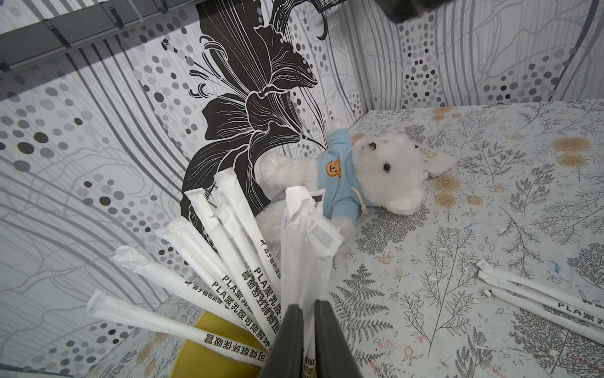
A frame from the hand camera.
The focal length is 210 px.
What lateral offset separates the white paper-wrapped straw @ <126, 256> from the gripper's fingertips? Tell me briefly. Estimate: 132 millimetres to the left.
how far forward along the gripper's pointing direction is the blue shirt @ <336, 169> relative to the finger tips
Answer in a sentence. That'd be 290 millimetres.
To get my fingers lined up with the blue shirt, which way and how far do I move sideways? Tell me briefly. Roughly 55 millimetres to the right for the blue shirt.
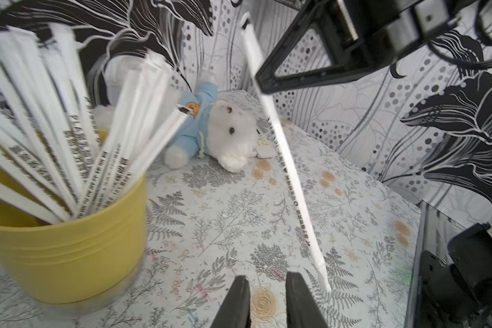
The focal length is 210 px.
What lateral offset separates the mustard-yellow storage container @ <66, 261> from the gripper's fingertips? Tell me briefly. Estimate: 151 millimetres to the left.
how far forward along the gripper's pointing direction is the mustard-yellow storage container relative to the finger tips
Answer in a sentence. That'd be 49 millimetres.
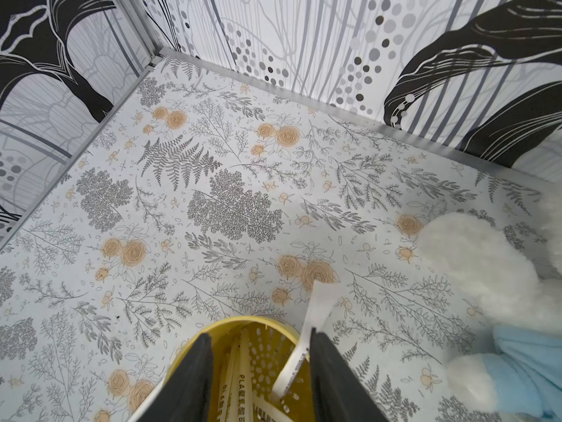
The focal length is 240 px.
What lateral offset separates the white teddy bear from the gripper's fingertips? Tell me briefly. Estimate: 246 millimetres to the right.
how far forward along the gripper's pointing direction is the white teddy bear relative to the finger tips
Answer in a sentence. That'd be 65 millimetres.
